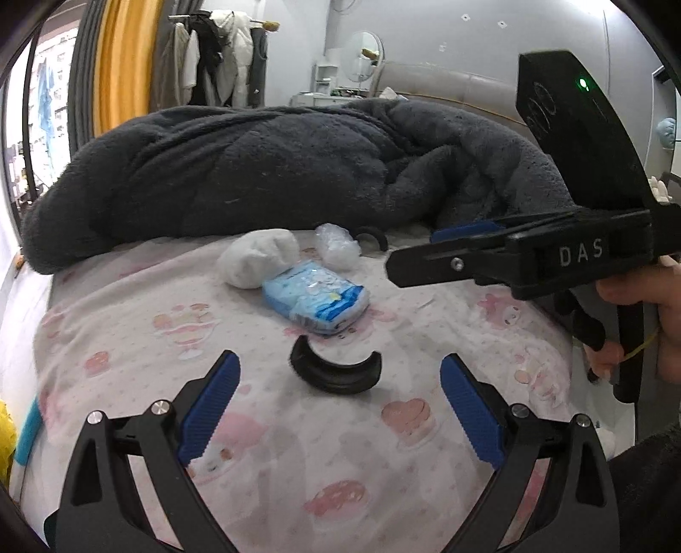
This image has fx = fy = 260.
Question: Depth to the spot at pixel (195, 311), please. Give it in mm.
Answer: 183 millimetres.

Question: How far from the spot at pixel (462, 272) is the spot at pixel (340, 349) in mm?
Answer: 101 millimetres.

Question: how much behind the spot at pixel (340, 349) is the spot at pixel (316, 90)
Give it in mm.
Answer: 1859 millimetres.

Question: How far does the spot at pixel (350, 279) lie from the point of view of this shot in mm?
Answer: 238 millimetres.

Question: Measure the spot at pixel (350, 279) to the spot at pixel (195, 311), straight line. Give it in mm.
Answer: 138 millimetres.

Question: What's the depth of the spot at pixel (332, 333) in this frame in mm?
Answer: 180 millimetres.

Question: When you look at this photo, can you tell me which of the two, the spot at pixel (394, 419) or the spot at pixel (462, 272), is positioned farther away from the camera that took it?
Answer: The spot at pixel (394, 419).

